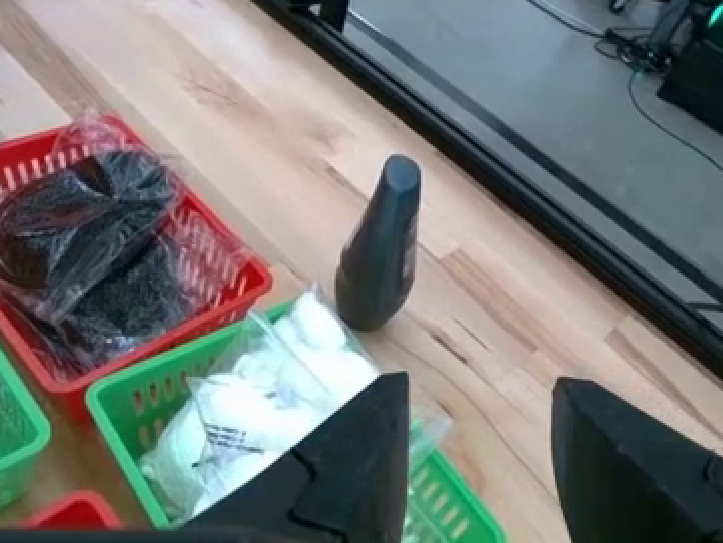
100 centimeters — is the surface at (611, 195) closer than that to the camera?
no
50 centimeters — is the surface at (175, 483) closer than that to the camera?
yes
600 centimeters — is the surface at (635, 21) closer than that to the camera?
yes
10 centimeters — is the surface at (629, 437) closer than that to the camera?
yes
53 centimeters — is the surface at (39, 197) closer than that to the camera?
yes
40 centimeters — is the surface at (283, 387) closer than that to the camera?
yes
